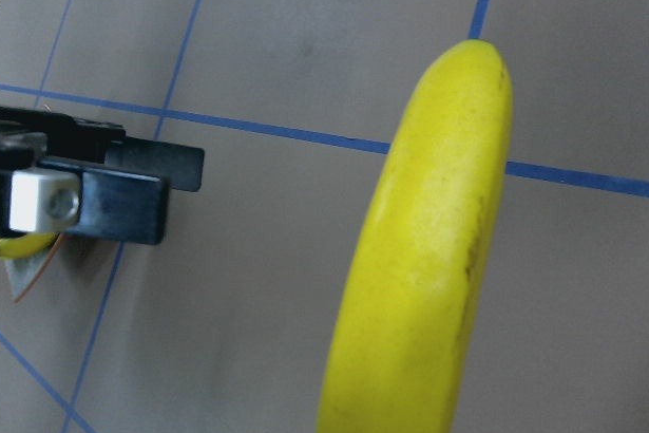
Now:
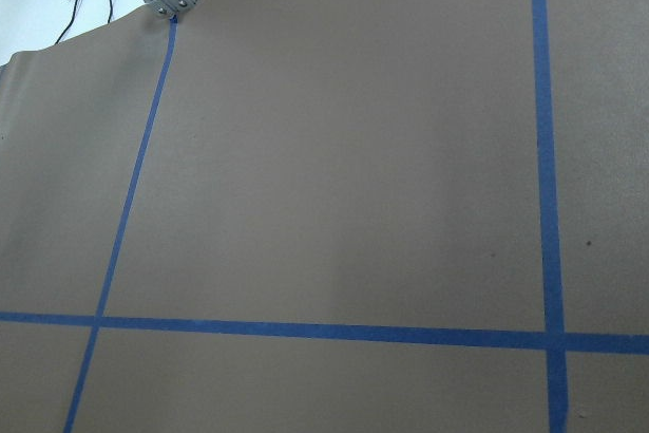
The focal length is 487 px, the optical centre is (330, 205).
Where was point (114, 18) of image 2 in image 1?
out of view
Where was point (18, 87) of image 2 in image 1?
out of view
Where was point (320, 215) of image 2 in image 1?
out of view
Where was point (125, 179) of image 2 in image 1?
out of view
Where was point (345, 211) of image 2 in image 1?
out of view
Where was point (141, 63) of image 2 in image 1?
out of view
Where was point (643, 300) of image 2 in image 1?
out of view
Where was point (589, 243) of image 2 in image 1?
out of view
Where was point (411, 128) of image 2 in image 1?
out of view
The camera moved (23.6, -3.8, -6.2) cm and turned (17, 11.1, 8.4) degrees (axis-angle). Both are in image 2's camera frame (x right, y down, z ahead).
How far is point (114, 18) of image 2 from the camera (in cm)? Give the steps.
Same point in image 1: out of view, so can't triangulate
Depth: about 89.8 cm
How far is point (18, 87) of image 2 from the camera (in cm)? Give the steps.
Same point in image 1: out of view, so can't triangulate
Depth: about 73.1 cm
